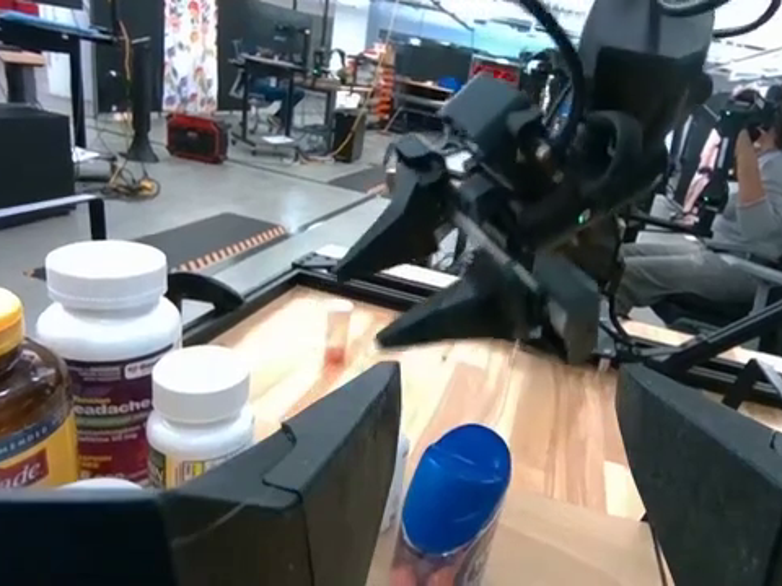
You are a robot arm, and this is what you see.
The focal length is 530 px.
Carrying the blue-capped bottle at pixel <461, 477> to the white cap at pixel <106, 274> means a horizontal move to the left in the frame.
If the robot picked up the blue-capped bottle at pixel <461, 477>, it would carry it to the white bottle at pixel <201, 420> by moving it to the left in the frame.
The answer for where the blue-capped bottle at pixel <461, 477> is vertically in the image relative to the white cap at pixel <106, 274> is down.
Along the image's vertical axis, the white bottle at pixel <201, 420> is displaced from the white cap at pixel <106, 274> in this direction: down.
